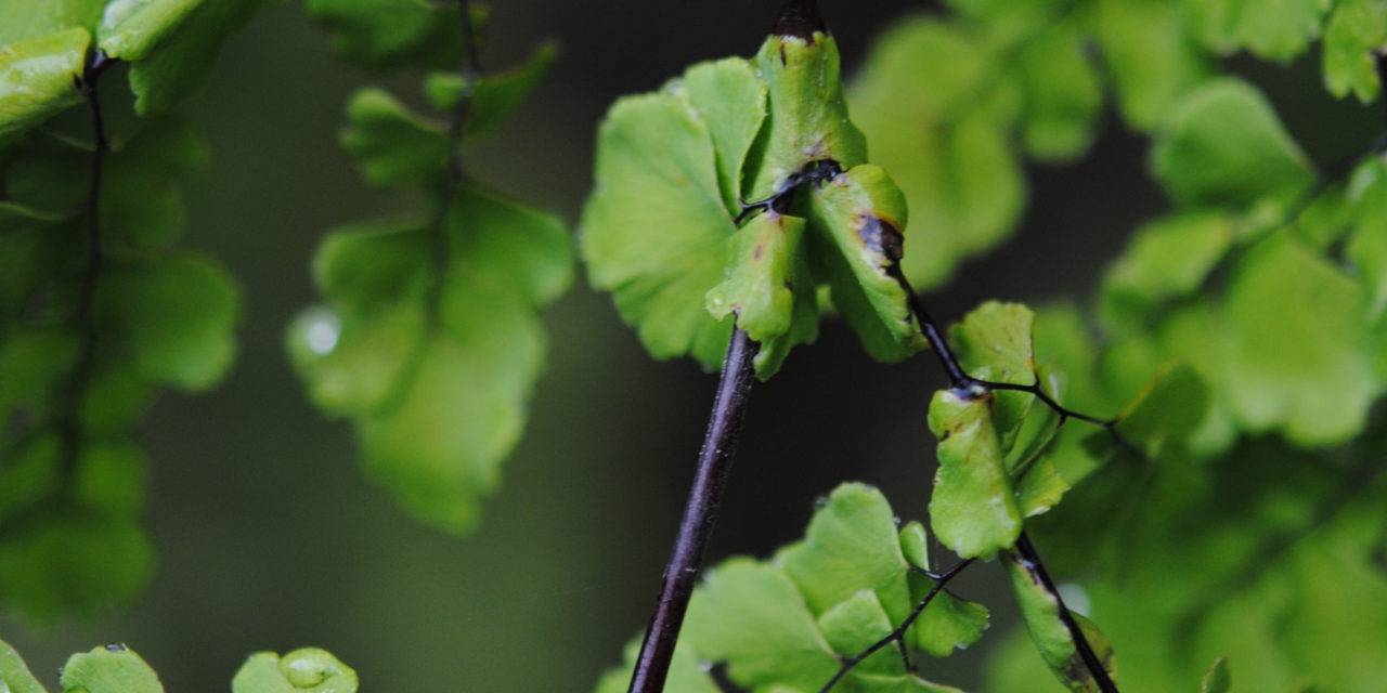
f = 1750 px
Please report the distance between the lens and the pale green leaf at (659, 225).
Answer:
Around 10.8 cm.
Compute the norm of the vector from the dark green leaf at (866, 258) to the pale green leaf at (659, 225).
Answer:
Around 2.1 cm.
